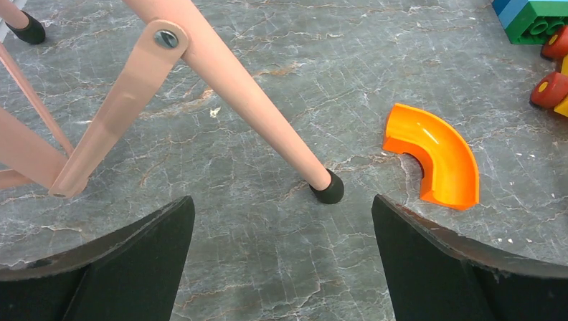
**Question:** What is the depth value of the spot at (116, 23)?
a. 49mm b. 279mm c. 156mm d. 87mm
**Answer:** b

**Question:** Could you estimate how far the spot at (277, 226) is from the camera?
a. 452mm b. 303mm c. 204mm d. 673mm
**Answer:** c

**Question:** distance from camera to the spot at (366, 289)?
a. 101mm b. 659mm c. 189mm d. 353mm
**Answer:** c

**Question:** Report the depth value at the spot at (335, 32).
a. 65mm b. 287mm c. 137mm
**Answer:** b

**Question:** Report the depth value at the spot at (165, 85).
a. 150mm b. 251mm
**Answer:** b

